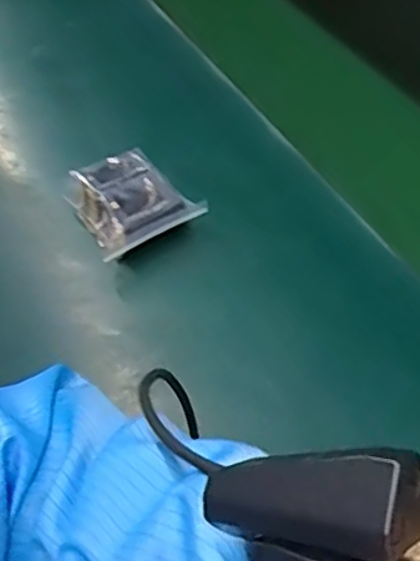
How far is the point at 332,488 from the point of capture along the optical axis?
212 mm

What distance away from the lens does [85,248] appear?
592 millimetres

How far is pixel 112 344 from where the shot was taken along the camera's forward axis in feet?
1.724

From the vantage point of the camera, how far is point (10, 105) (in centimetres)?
78.3

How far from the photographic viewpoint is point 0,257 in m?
0.594

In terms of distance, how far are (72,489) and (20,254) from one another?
13.29 inches

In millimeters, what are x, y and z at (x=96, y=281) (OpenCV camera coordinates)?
(-86, 2, 562)

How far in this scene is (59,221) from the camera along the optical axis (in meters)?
0.633

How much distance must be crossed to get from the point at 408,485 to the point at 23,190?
534mm

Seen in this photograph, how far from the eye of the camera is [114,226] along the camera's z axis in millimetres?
563

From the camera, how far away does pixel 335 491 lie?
0.210 meters

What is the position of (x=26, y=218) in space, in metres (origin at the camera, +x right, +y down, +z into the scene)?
(-0.156, -0.051, 0.637)

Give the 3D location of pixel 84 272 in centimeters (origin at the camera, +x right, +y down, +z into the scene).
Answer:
(-9.7, -0.5, 57.2)

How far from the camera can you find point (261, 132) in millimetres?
620

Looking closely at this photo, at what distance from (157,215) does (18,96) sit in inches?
12.07
